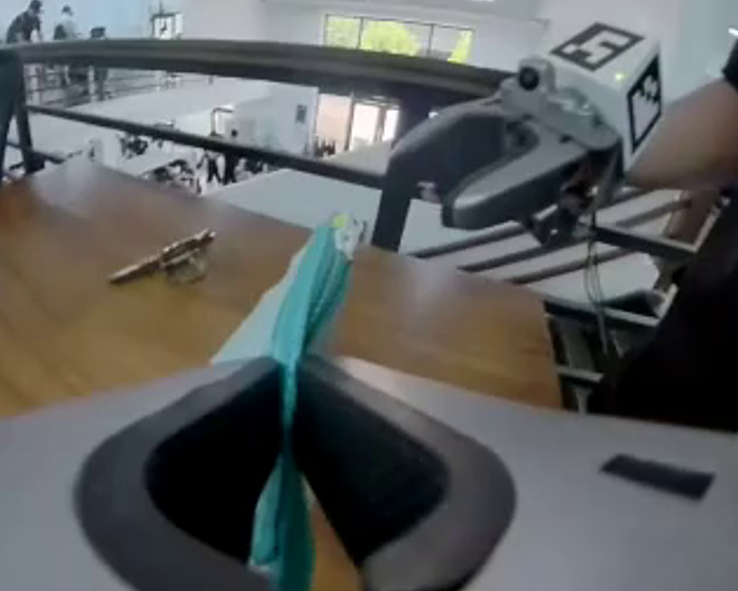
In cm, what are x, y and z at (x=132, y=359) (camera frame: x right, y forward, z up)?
(-22.8, 31.1, -7.8)

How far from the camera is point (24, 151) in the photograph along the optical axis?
2.776 feet

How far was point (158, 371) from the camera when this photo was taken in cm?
31.2

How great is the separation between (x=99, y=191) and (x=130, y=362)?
43.6 centimetres

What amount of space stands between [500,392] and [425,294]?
162 millimetres

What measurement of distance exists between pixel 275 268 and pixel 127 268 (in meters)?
0.200

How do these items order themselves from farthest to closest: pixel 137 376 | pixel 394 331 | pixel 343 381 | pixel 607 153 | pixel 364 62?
pixel 364 62 > pixel 394 331 > pixel 137 376 > pixel 607 153 > pixel 343 381

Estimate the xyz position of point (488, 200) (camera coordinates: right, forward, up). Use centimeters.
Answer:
(6.6, 18.9, 4.8)

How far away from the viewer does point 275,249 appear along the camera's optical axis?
0.512 meters

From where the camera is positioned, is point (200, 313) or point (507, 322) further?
point (507, 322)

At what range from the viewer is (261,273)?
18.20 inches

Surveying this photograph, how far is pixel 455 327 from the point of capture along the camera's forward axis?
0.456 meters

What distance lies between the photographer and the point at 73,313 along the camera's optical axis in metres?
0.323

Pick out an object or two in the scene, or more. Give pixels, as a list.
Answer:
- pouch (317,291)

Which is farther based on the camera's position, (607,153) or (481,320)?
(481,320)

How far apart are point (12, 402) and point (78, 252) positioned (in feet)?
0.828

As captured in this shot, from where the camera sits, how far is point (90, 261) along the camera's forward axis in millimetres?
388

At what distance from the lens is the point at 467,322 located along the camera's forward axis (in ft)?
1.523
